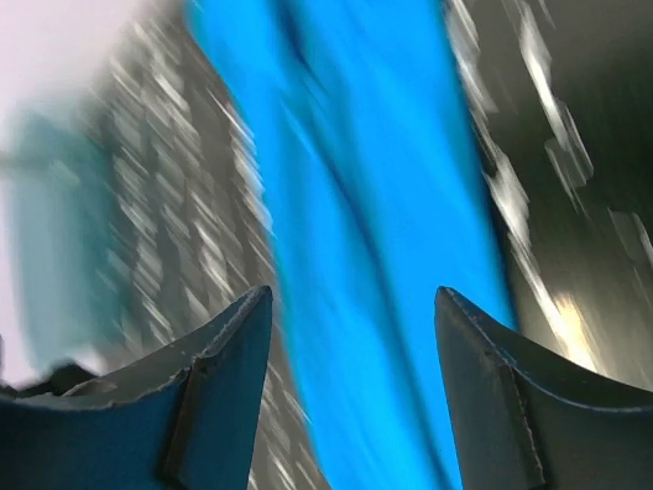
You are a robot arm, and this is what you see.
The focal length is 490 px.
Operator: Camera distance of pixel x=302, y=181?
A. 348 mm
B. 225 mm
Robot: A.
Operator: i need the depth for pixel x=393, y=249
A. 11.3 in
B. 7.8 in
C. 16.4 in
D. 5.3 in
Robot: A.
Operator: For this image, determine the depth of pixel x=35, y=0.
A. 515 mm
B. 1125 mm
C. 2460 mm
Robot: A.
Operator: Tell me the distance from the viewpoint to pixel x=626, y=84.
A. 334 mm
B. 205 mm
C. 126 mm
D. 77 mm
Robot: B.
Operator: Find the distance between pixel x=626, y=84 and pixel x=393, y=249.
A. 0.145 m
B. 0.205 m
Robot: A.
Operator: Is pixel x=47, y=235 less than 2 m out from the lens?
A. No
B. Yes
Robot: B.
